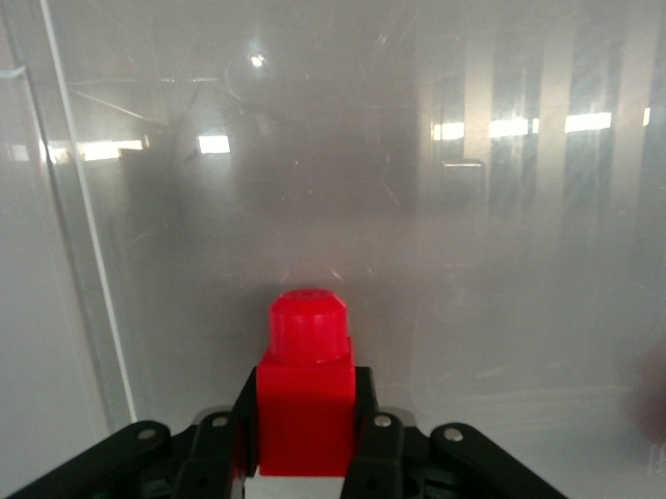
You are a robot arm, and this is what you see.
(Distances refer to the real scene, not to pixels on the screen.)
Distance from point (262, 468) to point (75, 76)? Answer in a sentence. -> The segment joining point (75, 76) and point (262, 468) has a length of 144 millimeters.
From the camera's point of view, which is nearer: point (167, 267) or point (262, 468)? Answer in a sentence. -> Comparing how far point (167, 267) and point (262, 468) are from the camera, the nearer is point (262, 468).
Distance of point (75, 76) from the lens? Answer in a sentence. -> From where the picture was taken, point (75, 76) is about 136 millimeters away.
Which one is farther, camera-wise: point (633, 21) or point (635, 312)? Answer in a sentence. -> Of point (633, 21) and point (635, 312), the more remote from the camera is point (635, 312).
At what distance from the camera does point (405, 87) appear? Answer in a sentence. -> Point (405, 87) sits 139 millimeters from the camera.
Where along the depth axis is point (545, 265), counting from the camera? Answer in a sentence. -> From where the picture was taken, point (545, 265) is about 154 millimeters away.
